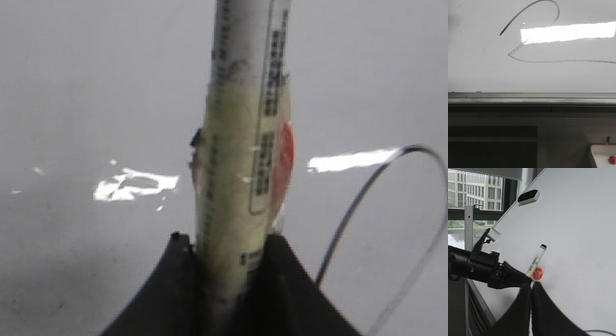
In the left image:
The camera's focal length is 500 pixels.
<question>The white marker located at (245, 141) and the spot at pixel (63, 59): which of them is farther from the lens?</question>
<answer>The spot at pixel (63, 59), by depth.</answer>
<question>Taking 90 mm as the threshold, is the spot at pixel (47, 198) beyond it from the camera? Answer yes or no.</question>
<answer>yes</answer>
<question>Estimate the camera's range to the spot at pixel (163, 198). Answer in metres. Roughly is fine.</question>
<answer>It's 0.21 m away.</answer>
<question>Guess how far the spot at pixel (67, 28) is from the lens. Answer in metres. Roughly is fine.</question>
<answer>Its depth is about 0.19 m.</answer>
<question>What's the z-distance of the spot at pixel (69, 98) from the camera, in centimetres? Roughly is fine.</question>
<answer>Depth: 19 cm.</answer>
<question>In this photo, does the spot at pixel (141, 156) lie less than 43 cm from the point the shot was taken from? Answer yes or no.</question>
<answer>yes</answer>
